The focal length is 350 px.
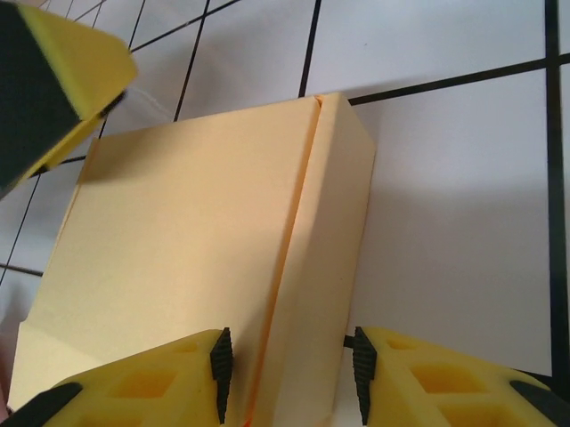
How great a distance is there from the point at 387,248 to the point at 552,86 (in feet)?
0.24

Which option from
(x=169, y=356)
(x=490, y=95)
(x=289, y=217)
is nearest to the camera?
(x=169, y=356)

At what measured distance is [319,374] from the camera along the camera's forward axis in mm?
108

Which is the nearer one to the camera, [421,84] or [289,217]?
[289,217]

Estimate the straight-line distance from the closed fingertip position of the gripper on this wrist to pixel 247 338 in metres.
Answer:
0.01

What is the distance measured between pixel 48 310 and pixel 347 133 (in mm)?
150

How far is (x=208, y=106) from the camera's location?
0.22 meters

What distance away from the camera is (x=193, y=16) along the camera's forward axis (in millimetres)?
262

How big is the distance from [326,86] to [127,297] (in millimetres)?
126

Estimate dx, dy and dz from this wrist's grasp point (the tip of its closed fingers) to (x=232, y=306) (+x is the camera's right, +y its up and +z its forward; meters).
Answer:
(-0.017, 0.009, 0.008)

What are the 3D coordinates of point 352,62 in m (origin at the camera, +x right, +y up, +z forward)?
(0.031, 0.072, 0.163)

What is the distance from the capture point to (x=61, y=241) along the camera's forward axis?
0.17 meters

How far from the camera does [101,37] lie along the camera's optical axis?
0.419ft

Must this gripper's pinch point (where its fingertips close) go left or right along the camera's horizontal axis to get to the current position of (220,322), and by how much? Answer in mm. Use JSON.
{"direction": "left", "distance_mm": 21}

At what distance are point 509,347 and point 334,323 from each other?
0.05 m

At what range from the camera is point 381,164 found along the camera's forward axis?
13.9cm

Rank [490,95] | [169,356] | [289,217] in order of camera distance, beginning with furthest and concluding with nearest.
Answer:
[490,95]
[289,217]
[169,356]

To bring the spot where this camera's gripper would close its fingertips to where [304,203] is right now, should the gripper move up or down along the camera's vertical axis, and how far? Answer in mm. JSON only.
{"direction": "up", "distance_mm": 38}

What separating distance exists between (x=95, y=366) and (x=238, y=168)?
0.09m

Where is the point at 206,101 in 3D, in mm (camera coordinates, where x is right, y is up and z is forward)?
(-49, 72, 219)

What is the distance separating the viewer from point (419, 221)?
0.12 metres

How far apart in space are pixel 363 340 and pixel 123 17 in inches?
15.21

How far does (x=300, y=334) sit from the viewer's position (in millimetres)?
97

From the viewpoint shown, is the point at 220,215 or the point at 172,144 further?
the point at 172,144

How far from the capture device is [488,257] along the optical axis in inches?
4.30

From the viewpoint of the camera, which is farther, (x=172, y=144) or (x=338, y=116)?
(x=172, y=144)

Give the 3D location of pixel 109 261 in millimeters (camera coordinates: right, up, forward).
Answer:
(-71, -18, 142)
